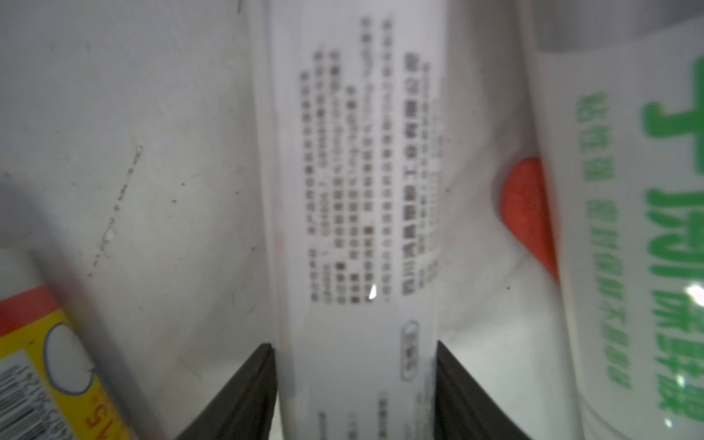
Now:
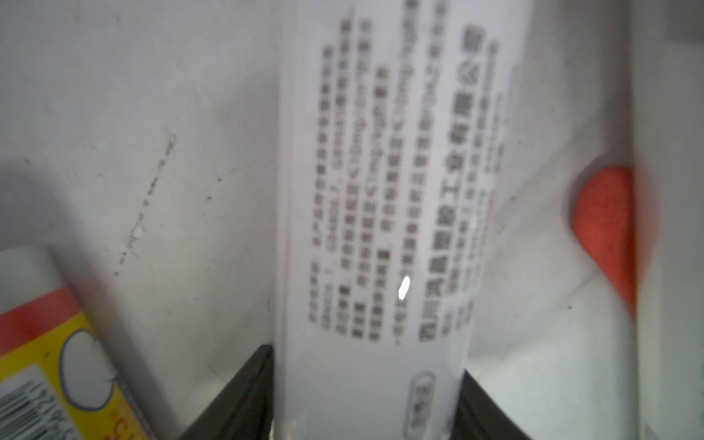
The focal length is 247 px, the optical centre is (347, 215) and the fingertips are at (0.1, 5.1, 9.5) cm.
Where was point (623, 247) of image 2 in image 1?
[541, 228]
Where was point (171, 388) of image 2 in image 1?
[146, 382]
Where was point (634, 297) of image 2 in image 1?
[558, 273]
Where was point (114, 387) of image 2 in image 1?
[94, 376]
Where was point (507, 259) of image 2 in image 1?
[447, 246]
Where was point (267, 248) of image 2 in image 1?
[229, 245]
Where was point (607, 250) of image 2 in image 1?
[529, 231]
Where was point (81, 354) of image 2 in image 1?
[63, 345]
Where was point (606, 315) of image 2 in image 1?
[541, 292]
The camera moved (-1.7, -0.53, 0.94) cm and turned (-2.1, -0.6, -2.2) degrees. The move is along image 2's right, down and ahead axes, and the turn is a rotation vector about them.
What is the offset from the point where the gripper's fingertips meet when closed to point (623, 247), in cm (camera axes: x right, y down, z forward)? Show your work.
Same point in image 1: (541, 228)
Lens distortion: small
Without the rotation = (541, 228) rotated by (2.1, 0.6, 2.2) degrees = (544, 227)
Disparity in x = 544 - 623 = -79 px
Pixels from centre = 544 - 347 = 197 px
Depth = (focal length * move right - pixels from centre * move ahead) / disparity = (247 * (-1.7) - 197 * 0.94) / (-79) = (-419.9 - 185.18) / (-79) = -605.08 / (-79) = 7.7 cm
Right of the camera = (x - centre x) * depth / focal length = (623 - 347) * 7.7 / 247 = 8.6 cm
Down from the camera = (y - centre y) * depth / focal length = (247 - 215) * 7.7 / 247 = 1.0 cm
Offset = (right, down, depth) - fingertips = (8.6, 1.0, 7.7) - (0.1, 5.1, 9.5) = (8.5, -4.1, -1.8) cm
Between the fingers? no
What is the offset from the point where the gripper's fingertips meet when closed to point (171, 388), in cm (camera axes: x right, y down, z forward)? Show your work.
Same point in image 1: (146, 382)
Lens distortion: small
Without the rotation = (146, 382) rotated by (2.1, 0.6, 2.2) degrees = (149, 360)
Disparity in y = 360 - 388 = -28 px
Pixels from centre = 360 - 215 = 145 px
Depth = (focal length * move down - pixels from centre * move ahead) / disparity = (247 * (-0.53) - 145 * 0.94) / (-28) = (-130.91 - 136.3) / (-28) = -267.21 / (-28) = 9.5 cm
Right of the camera: about -6.8 cm
Down from the camera: about 6.2 cm
Offset = (right, down, depth) - fingertips = (-6.8, 6.2, 9.5) - (0.1, 5.1, 9.5) = (-6.9, 1.1, 0.0) cm
Between the fingers? no
